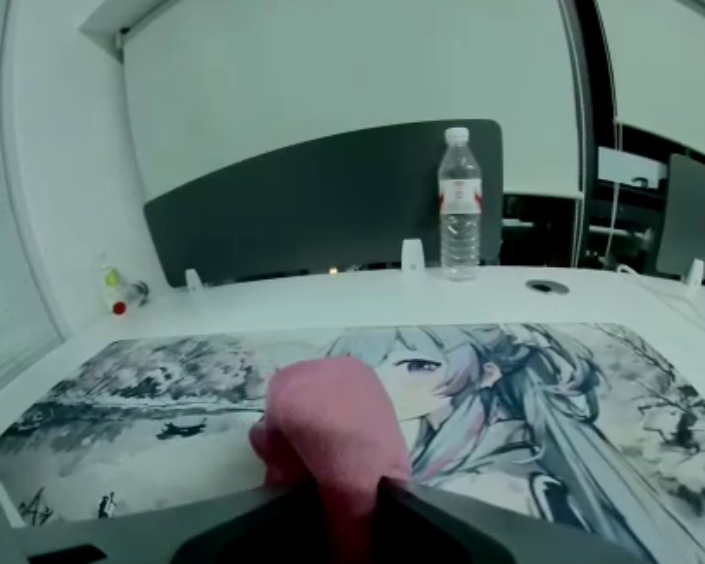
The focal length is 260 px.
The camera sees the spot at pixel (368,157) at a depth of 452 millimeters.
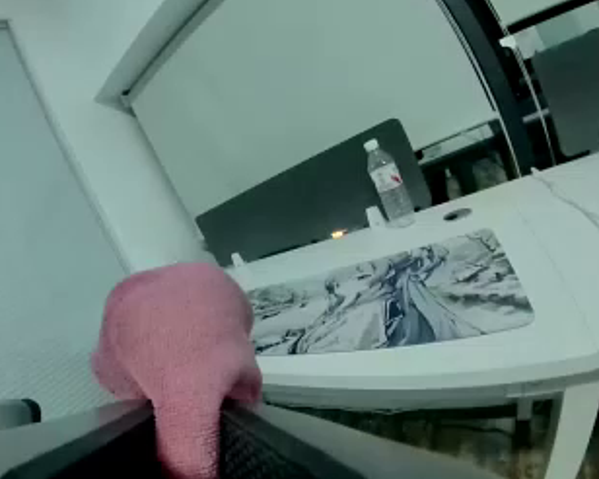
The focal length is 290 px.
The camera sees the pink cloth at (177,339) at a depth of 97 millimeters.
